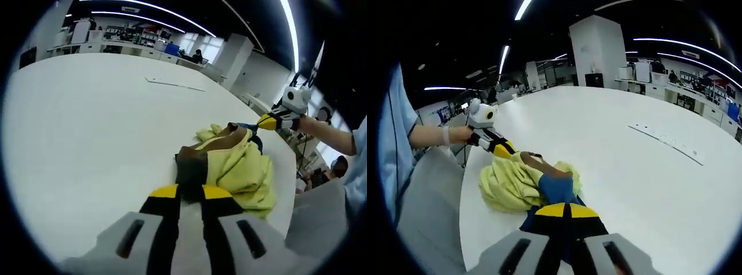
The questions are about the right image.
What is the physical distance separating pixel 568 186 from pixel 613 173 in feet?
0.445

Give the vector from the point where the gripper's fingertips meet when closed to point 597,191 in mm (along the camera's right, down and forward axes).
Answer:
(48, 26, 74)

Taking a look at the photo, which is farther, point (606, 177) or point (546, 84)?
point (546, 84)

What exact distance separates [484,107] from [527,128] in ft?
0.780

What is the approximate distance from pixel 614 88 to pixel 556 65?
11.562 ft

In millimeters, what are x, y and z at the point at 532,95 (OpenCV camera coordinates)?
(-385, -616, 1339)

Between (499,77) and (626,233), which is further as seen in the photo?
(499,77)

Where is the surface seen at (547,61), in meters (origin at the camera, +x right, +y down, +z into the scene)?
(-0.804, -4.009, 4.675)

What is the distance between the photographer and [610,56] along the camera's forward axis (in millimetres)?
2052

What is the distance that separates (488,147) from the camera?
255 millimetres

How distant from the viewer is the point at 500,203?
172 millimetres

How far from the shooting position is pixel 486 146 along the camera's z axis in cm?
25.2

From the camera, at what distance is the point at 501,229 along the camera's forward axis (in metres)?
0.153

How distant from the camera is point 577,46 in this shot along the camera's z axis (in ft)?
7.662

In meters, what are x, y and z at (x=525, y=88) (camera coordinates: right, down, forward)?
(-1.911, -2.878, 5.265)

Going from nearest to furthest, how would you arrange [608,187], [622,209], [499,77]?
[622,209] → [608,187] → [499,77]

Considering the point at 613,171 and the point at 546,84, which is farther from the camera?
the point at 546,84

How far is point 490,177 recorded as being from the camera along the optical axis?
18.0 centimetres

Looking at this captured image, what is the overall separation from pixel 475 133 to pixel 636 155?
1.310ft

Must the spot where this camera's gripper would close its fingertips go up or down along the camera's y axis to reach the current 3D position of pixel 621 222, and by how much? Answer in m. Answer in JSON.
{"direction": "down", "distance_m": 0.060}

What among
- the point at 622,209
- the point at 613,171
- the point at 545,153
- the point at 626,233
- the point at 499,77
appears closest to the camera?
the point at 626,233

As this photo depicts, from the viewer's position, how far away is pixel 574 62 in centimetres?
297.9

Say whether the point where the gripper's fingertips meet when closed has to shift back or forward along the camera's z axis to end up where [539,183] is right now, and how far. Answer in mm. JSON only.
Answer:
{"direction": "forward", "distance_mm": 21}

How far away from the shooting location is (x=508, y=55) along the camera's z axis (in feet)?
11.521

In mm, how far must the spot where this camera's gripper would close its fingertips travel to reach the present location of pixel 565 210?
34

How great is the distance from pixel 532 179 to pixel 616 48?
3339mm

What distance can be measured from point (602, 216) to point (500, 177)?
0.579ft
